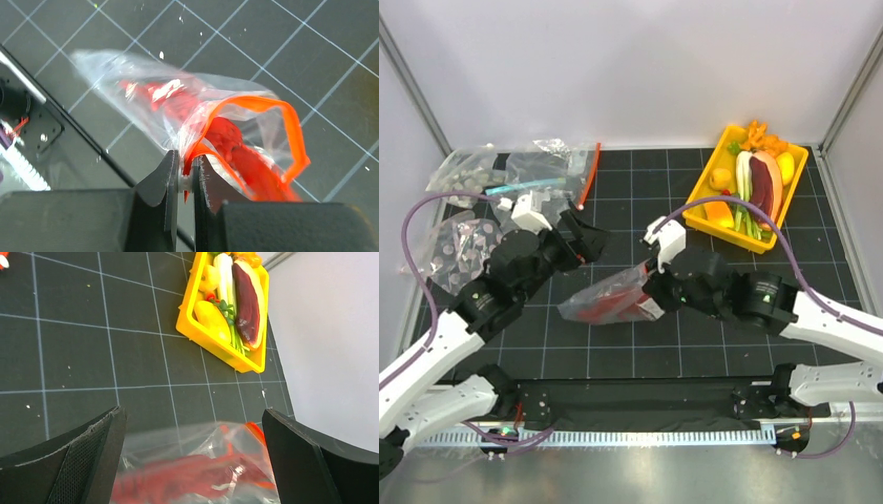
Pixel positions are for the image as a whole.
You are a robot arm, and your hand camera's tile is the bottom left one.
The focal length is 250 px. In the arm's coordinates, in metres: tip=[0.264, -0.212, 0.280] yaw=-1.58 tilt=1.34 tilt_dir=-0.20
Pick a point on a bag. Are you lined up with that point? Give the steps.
Bag: pixel (187, 443)
Spot straight below the gripper: (73, 455)
Gap right in the image ≈ 0.192 m
Gap up in the image ≈ 0.037 m
Image right, in the arm's axes = (cos(yaw), sin(yaw)) = (cos(-1.58), sin(-1.58)) = (-0.009, -1.000)
Image up, in the arm's axes = (-sin(yaw), cos(yaw)) = (1.000, -0.009)
Move = gap right · image right + gap up · image up = 0.192 · (-0.009, -1.000) + 0.037 · (1.000, -0.009) = (0.035, -0.192) m
Goal = tip + move = (0.264, -0.212) + (0.035, -0.192) = (0.299, -0.404) m
Distance to move = √(0.035² + (-0.192)²) = 0.195 m
Lined up (within 0.02 m)? 0.195 ≥ 0.02, so no
